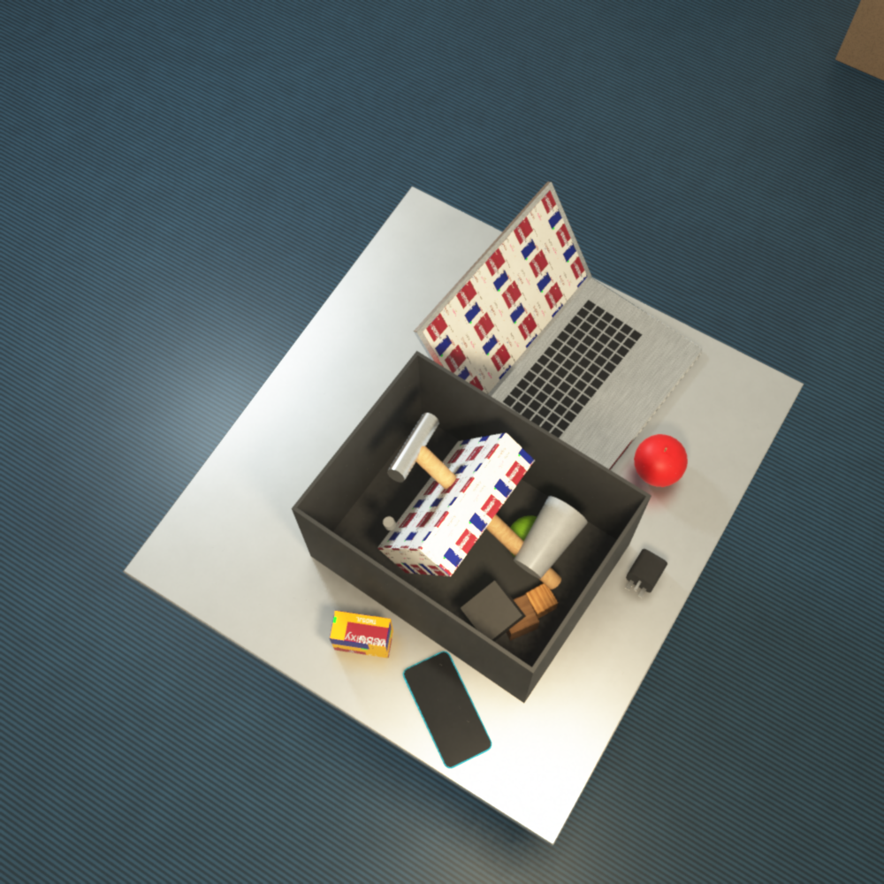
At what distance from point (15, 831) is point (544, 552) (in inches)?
55.24

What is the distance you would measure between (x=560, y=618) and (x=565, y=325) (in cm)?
50.4

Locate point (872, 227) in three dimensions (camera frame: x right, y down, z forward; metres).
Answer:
(1.106, -0.550, 2.864)

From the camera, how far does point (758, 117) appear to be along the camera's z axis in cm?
300.8

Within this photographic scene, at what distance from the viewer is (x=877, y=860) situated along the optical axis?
2266mm

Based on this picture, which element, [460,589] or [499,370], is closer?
[460,589]

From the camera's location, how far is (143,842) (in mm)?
2301

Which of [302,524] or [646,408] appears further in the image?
[646,408]

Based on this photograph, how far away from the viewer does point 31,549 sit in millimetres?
2554

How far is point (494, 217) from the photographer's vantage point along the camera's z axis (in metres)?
2.89

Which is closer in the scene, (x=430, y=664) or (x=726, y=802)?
(x=430, y=664)

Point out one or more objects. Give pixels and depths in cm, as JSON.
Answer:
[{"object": "block", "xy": [542, 600], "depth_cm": 167.7}, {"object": "cup", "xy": [549, 537], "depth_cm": 161.8}]

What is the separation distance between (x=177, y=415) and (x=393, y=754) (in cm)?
95.7

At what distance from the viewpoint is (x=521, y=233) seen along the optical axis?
177.4 cm

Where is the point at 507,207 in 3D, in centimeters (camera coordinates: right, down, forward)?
(17.1, -61.1, 290.5)

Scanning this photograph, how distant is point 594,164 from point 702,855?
1.72 meters

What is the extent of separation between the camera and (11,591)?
99.02 inches

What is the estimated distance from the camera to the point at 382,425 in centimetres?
168.0
